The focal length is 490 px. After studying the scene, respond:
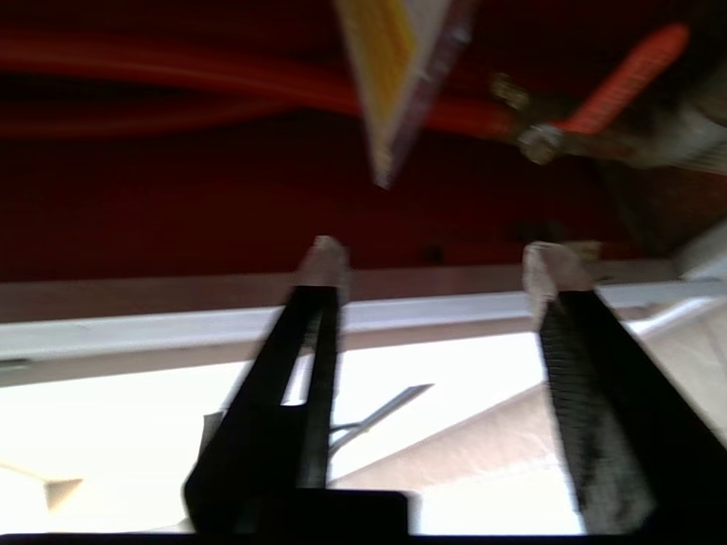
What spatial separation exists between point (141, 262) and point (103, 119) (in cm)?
8.2

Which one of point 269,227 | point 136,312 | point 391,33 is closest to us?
point 391,33

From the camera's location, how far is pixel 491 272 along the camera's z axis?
0.294 metres

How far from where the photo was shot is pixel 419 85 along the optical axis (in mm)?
152

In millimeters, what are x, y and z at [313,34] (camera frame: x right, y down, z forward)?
(-26, -127, 262)

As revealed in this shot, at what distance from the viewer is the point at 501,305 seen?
297 millimetres

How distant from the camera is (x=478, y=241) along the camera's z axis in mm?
320

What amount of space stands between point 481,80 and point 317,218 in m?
0.126

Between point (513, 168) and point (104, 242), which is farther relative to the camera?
point (513, 168)

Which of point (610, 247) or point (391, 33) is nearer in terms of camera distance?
point (391, 33)

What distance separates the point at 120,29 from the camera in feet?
0.776

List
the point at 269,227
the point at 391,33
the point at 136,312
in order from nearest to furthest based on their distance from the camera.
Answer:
the point at 391,33 → the point at 136,312 → the point at 269,227

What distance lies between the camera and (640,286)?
12.89 inches

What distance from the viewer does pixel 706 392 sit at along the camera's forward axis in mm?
1321

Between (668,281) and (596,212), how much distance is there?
0.256 feet

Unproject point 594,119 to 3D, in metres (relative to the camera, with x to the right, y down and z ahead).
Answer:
(0.110, -0.073, 0.225)

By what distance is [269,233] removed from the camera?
29.3 cm

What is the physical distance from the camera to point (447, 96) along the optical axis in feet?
0.882

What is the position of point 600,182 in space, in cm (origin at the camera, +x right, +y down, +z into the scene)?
(20.5, -7.8, 40.9)

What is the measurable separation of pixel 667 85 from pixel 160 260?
12.98 inches

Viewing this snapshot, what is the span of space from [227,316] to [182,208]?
8.2cm

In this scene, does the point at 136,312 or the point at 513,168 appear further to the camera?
the point at 513,168

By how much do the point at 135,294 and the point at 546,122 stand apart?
0.225 meters
